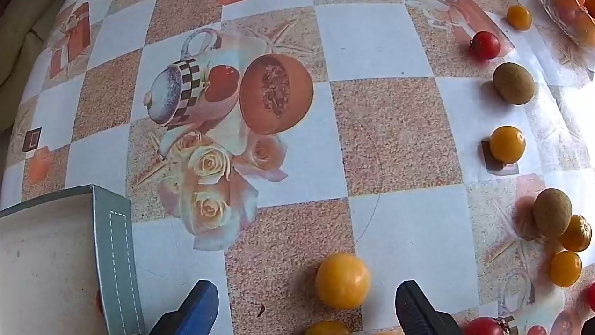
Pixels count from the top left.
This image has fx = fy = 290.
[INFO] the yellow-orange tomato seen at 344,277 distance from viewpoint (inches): 4.6
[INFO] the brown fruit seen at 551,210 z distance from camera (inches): 4.5
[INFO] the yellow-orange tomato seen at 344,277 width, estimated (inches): 0.9
